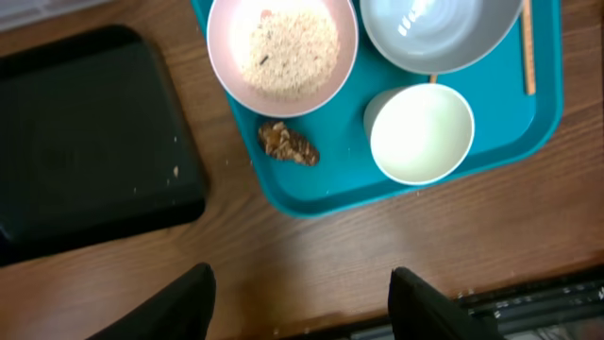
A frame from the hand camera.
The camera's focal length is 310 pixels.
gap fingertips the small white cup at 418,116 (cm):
16.9
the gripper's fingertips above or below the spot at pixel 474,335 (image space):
above
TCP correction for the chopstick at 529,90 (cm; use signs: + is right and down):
22.0, -1.3
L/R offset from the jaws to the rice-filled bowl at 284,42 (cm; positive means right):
-1.6
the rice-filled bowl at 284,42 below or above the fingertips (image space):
above
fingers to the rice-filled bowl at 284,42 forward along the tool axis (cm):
21.8
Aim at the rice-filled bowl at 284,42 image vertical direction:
up
